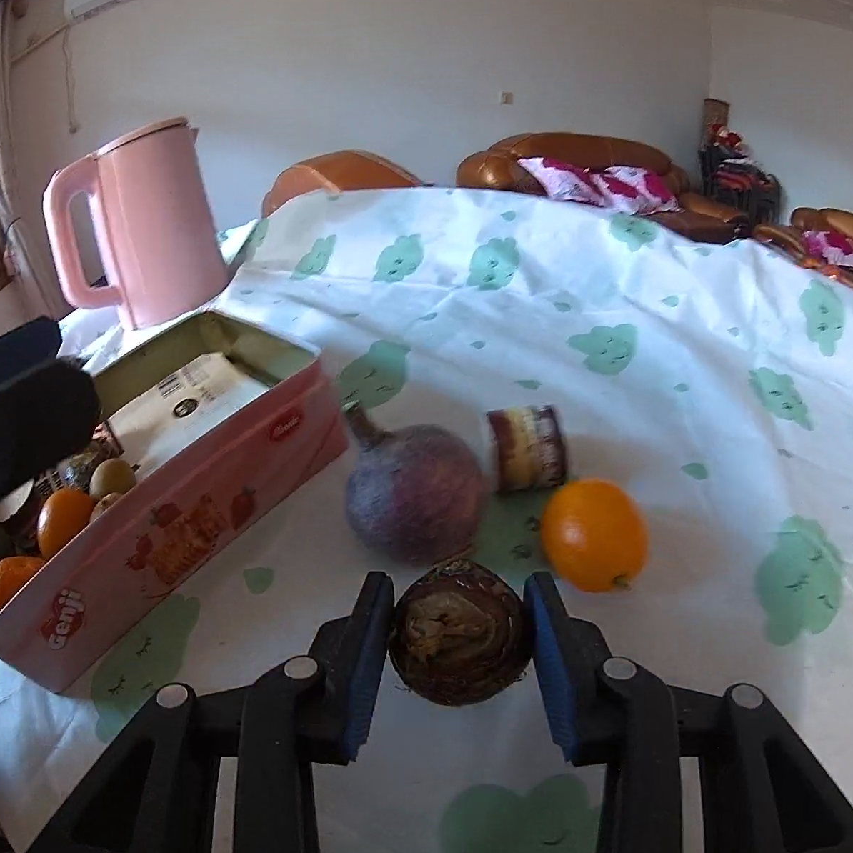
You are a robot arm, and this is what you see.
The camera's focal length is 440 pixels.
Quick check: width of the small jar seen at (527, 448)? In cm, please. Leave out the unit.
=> 2.7
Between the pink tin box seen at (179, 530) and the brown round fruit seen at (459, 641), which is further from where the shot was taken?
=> pink tin box
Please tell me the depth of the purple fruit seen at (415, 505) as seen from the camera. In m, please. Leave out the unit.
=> 0.131
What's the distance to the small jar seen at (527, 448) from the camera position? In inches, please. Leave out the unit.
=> 6.4
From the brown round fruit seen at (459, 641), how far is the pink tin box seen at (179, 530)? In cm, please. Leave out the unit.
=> 11.8
